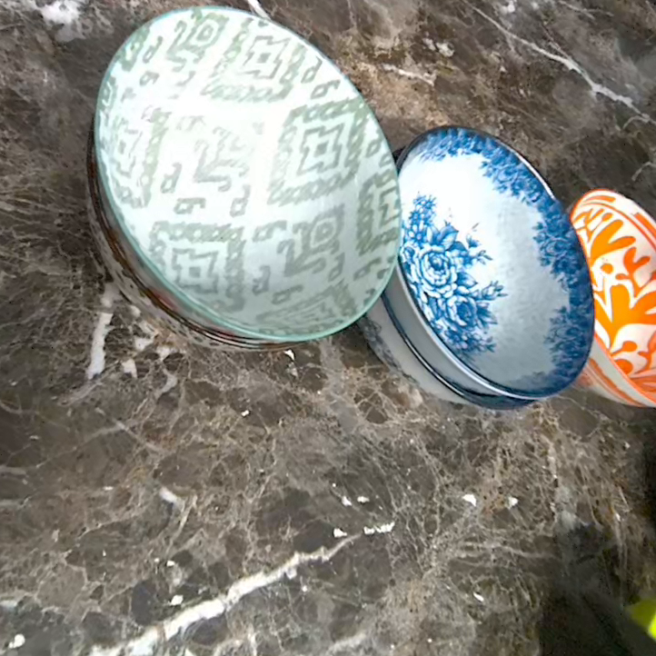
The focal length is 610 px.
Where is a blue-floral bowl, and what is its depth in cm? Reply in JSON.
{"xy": [496, 270], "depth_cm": 30.9}
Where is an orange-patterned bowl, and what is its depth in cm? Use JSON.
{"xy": [648, 368], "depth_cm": 32.6}
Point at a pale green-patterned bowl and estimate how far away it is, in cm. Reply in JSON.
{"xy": [242, 153], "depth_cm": 25.8}
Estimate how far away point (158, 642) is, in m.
0.212
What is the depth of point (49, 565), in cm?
20.6
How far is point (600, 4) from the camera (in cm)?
56.7
